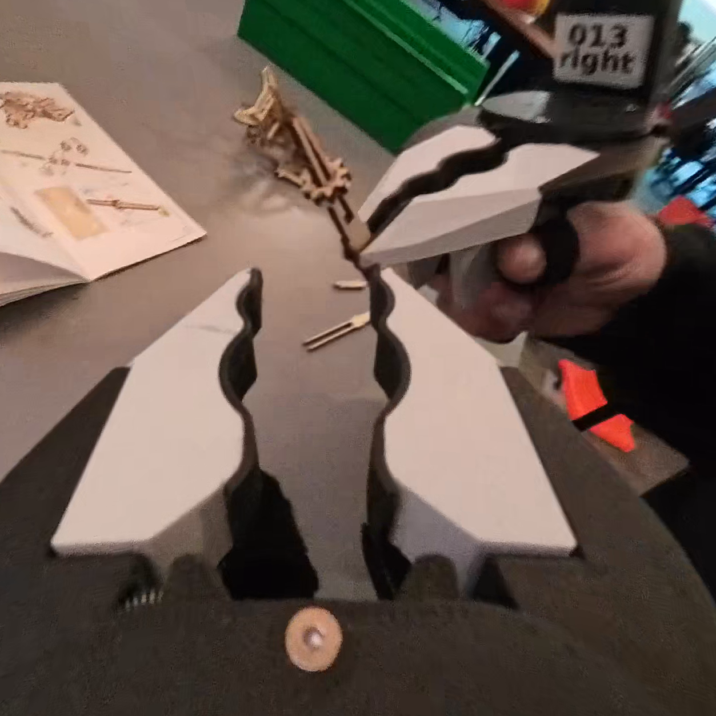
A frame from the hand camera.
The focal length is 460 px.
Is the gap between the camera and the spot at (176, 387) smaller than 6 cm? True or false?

false

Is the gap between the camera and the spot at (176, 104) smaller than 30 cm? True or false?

false

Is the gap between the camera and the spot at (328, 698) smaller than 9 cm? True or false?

true

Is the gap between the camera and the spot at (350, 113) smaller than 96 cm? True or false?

true

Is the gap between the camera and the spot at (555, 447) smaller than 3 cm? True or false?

false

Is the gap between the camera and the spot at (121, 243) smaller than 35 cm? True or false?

true

